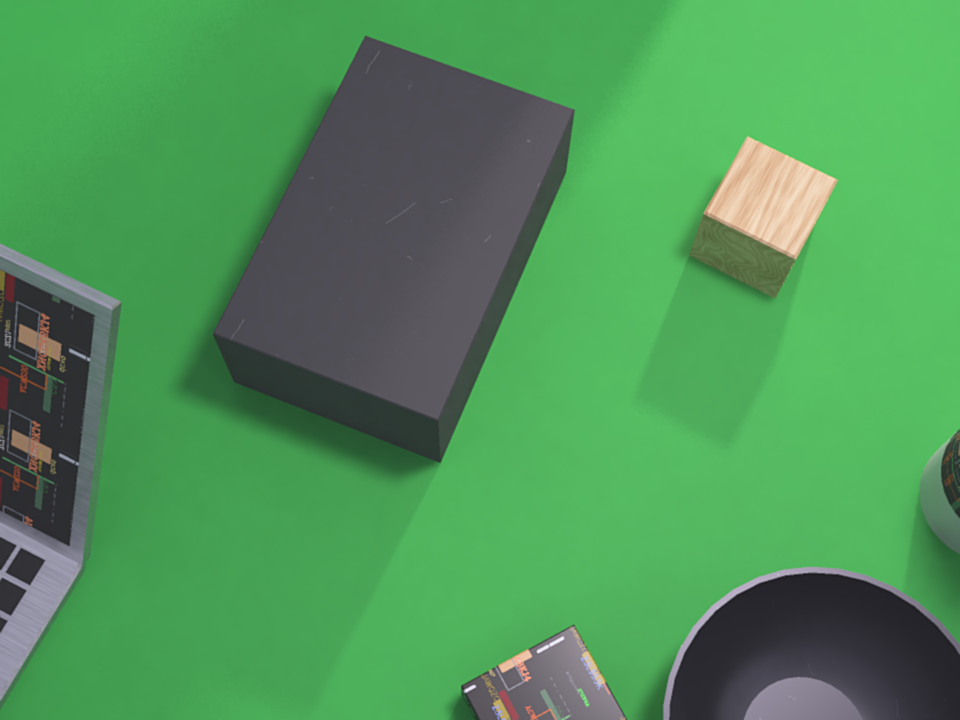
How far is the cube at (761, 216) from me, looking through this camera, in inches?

The distance between the lens and the cube at (761, 216) is 32.4 inches.

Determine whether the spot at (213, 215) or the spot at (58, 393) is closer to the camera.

The spot at (213, 215) and the spot at (58, 393) differ in depth, and the closer of them is the spot at (58, 393).

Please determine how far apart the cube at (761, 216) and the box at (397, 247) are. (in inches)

The distance separating the cube at (761, 216) and the box at (397, 247) is roughly 8.4 inches.

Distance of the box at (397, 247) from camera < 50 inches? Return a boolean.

True

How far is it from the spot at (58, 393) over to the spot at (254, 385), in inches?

The actual distance between the spot at (58, 393) and the spot at (254, 385) is close to 5.4 inches.

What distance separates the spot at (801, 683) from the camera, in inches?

From the viewpoint of this photo, the spot at (801, 683) is 30.8 inches away.

